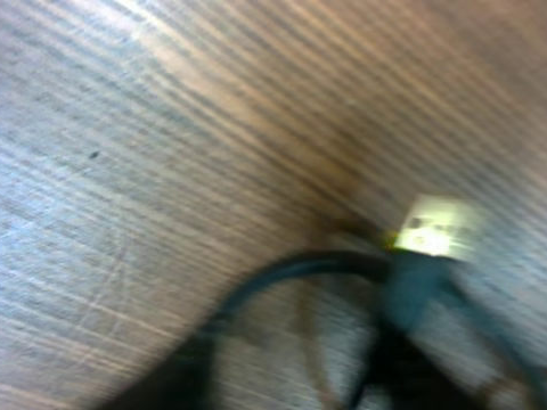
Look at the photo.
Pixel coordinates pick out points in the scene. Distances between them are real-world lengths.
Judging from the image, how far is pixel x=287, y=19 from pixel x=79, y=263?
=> Best guess: 0.078 m.
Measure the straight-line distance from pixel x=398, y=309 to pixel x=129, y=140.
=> It comes to 0.084 m.
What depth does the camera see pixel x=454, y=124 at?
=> That's 0.087 m.
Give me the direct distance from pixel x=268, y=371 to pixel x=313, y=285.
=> It's about 0.031 m.
